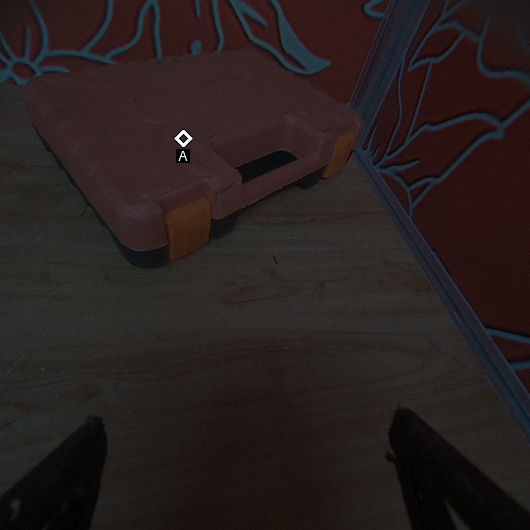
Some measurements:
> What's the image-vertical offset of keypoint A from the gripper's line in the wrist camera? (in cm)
Up 6.3 cm.
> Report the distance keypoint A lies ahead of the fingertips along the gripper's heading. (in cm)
18.1 cm.
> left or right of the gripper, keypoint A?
Left.
